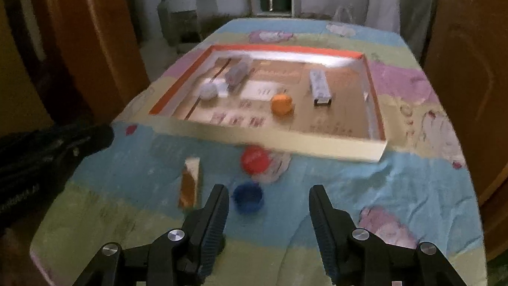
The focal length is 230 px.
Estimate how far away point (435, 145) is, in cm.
26.0
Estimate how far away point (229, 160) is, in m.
0.263
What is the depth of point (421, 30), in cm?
111.3
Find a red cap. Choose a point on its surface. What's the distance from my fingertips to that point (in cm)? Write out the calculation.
Where the fingertips would meet: at (272, 194), depth ~ 12.9 cm
Red cap: at (255, 158), depth ~ 24.8 cm
Ahead = object depth - fingertip depth = 24.8 - 12.9 = 11.9 cm
Right of the fingertips ~ -1.7 cm
Down from the fingertips ~ -0.6 cm
Distance = sqrt(ahead**2 + right**2 + down**2) = sqrt(11.9**2 + (-1.7)**2 + (-0.6)**2) = 12.0 cm
